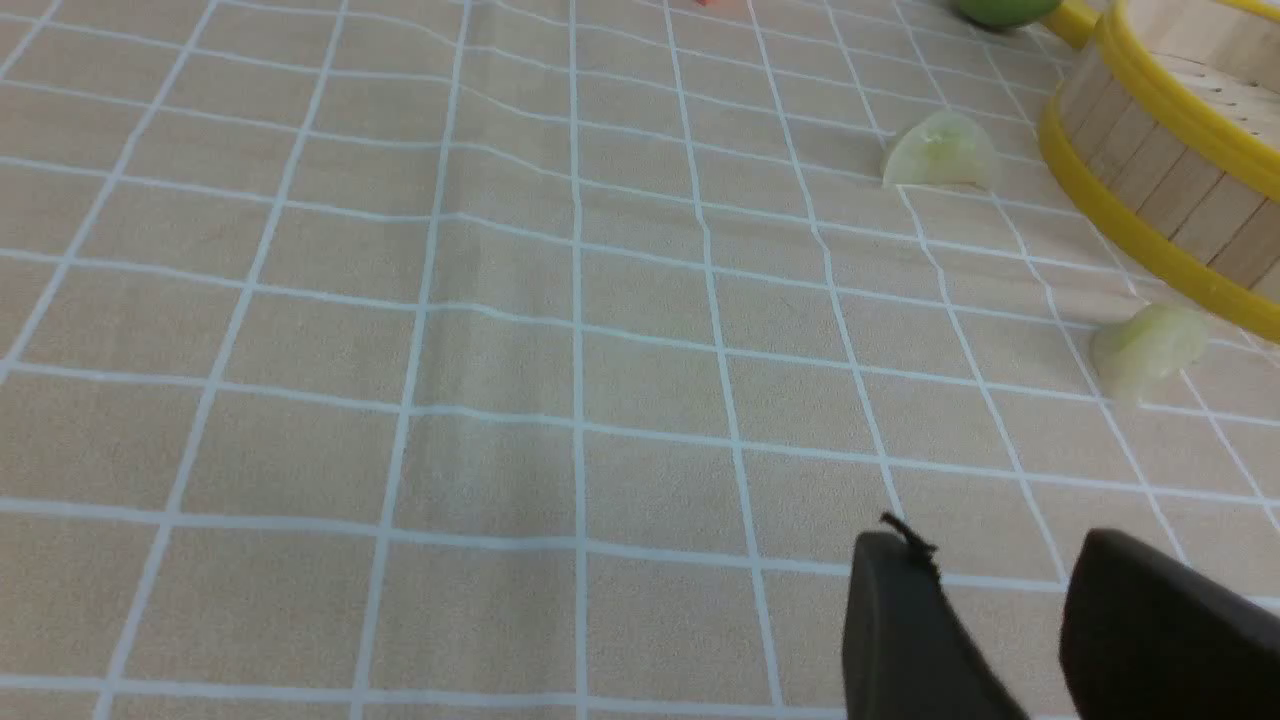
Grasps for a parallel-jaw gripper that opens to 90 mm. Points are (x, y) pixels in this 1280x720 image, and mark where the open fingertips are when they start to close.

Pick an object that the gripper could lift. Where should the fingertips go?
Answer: [[1126, 310], [1166, 388]]

